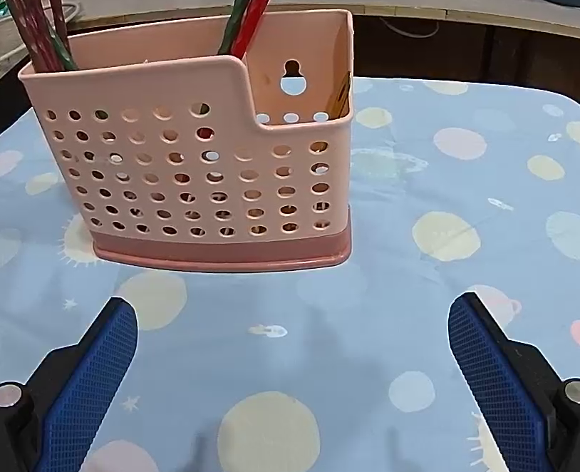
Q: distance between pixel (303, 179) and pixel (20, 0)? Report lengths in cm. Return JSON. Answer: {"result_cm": 20.0}
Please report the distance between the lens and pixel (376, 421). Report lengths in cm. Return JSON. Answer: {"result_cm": 21.4}
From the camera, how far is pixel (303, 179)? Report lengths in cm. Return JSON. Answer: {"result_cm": 23.9}
